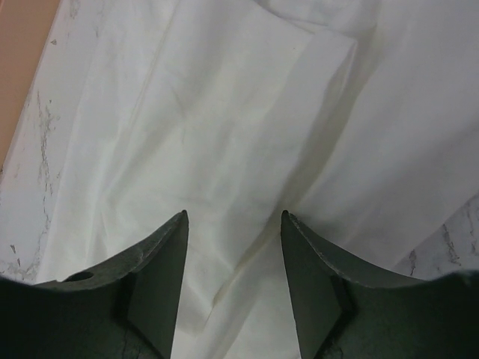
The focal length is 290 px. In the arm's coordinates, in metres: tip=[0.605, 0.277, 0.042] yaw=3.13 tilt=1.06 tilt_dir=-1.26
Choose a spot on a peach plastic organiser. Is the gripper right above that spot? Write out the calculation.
Peach plastic organiser: at (25, 19)
Going straight down, the gripper lands at: (245, 220)
Offset right in the image ≈ -0.239 m
Offset up in the image ≈ 0.196 m
Image right, in the arm's axes = (cos(yaw), sin(yaw)) = (cos(3.13), sin(3.13)) = (-1.000, 0.012)
Image up, in the arm's axes = (-sin(yaw), cos(yaw)) = (-0.012, -1.000)
Move = offset right * image right + offset up * image up = -0.239 * (-1.000, 0.012) + 0.196 * (-0.012, -1.000) = (0.237, -0.199) m
Target = tip + move = (0.605, 0.277) + (0.237, -0.199) = (0.842, 0.078) m
Length of the move = sqrt(0.237^2 + (-0.199)^2) = 0.309 m
Lined up (within 0.02 m)? 0.309 >= 0.02, so no
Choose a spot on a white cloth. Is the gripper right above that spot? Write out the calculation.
White cloth: at (233, 112)
Going straight down, the gripper lands at: (245, 220)
Offset right in the image ≈ -0.010 m
Offset up in the image ≈ 0.064 m
Image right, in the arm's axes = (cos(yaw), sin(yaw)) = (cos(3.13), sin(3.13)) = (-1.000, 0.012)
Image up, in the arm's axes = (-sin(yaw), cos(yaw)) = (-0.012, -1.000)
Move = offset right * image right + offset up * image up = -0.010 * (-1.000, 0.012) + 0.064 * (-0.012, -1.000) = (0.009, -0.064) m
Target = tip + move = (0.605, 0.277) + (0.009, -0.064) = (0.614, 0.213) m
Length of the move = sqrt(0.009^2 + (-0.064)^2) = 0.065 m
Lined up (within 0.02 m)? 0.065 >= 0.02, so no
